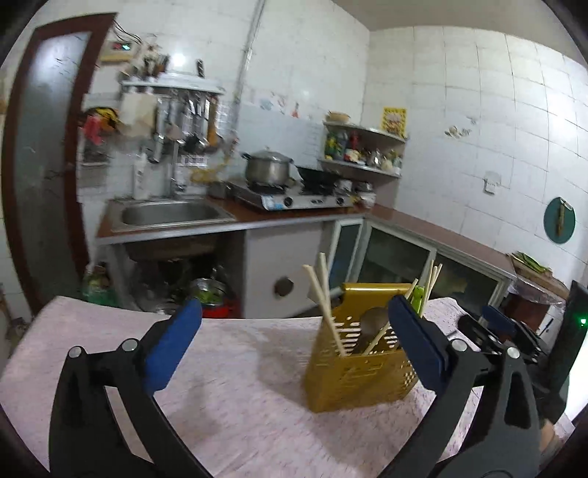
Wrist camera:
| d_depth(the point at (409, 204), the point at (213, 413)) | 1.59 meters |
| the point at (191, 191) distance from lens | 1.23 meters |
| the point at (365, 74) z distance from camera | 1.87 meters |
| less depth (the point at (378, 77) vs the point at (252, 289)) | the point at (252, 289) |
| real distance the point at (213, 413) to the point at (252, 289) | 0.93 meters |
